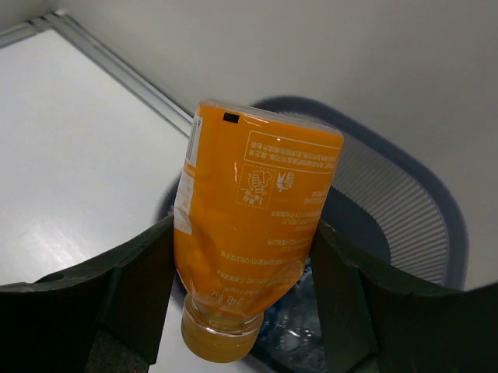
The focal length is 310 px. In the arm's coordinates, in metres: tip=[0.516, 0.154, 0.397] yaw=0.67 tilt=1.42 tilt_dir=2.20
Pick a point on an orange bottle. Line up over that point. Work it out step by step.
Orange bottle: pixel (260, 167)
Where the gripper would land: (243, 223)
Error right in the image ≈ -0.004 m
Error up in the image ≈ 0.000 m
Image right, in the arm's axes = (cos(yaw), sin(yaw)) = (cos(0.67), sin(0.67)) = (0.784, 0.621)
Image up, in the arm's axes = (-sin(yaw), cos(yaw)) = (-0.621, 0.784)
Move = error right · image right + error up · image up = -0.004 · (0.784, 0.621) + 0.000 · (-0.621, 0.784) = (-0.003, -0.002) m
Target = tip + move = (0.516, 0.154) + (-0.003, -0.002) = (0.513, 0.152) m
Distance to move = √((-0.003)² + (-0.002)²) = 0.004 m
Already lined up (within 0.02 m)? 0.004 < 0.02, so yes
